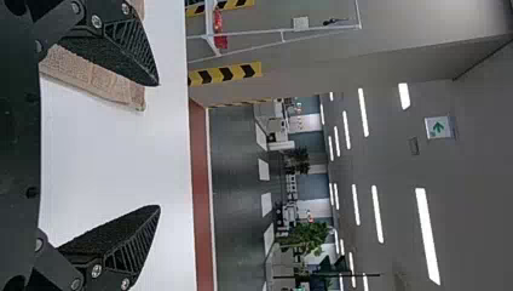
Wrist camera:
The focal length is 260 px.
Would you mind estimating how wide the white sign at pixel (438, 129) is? 0.24m
